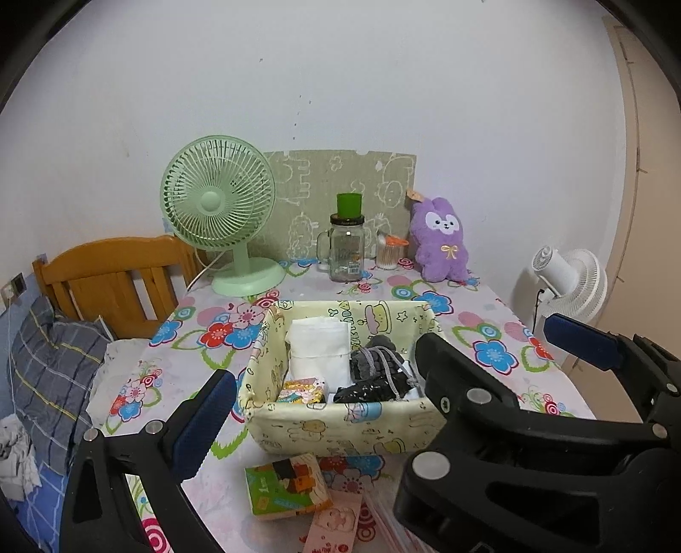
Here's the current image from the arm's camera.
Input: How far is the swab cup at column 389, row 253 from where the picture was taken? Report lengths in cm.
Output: 61.3
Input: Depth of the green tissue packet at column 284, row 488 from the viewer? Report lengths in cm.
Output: 18.3
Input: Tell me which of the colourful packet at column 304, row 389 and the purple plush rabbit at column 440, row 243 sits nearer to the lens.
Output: colourful packet
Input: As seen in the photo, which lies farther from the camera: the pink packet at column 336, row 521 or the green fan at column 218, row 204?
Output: green fan
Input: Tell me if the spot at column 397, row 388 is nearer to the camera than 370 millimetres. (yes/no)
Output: Yes
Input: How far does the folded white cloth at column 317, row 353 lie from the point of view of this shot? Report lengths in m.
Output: 0.288
